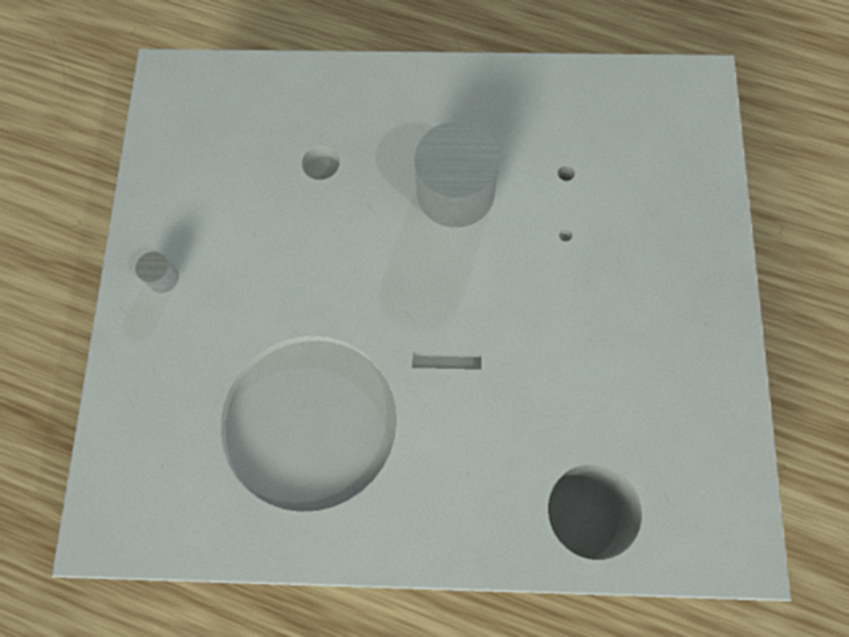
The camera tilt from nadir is 17°.
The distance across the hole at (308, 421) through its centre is 0.05 m.
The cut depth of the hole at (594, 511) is 0.03 m.
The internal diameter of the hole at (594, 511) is 0.03 m.
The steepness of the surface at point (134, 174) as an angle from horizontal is 0°.
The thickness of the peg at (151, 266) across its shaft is 0.01 m.
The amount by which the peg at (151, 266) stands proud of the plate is 0.01 m.
